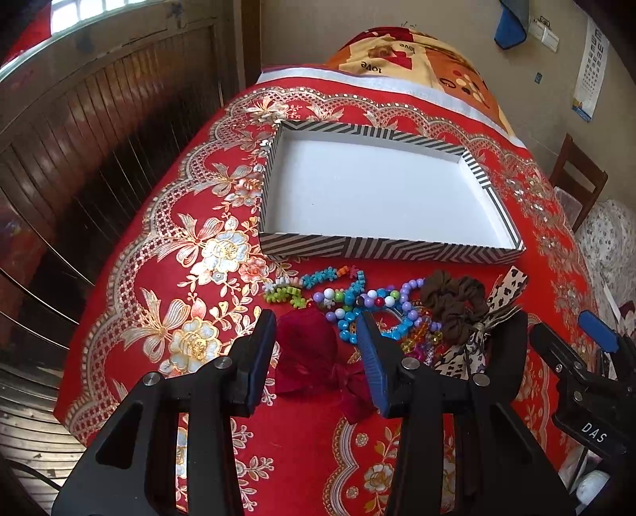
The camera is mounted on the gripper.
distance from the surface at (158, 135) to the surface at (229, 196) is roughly 316 mm
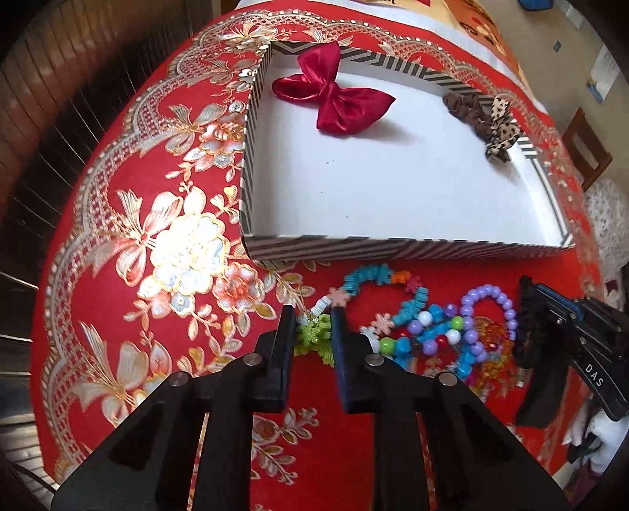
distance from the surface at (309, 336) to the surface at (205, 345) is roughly 59 mm
